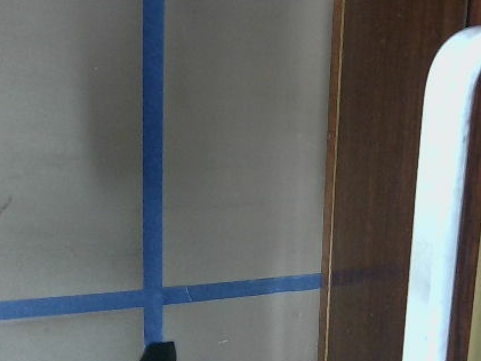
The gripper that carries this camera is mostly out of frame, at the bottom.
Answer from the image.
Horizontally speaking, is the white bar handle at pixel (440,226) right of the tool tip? yes
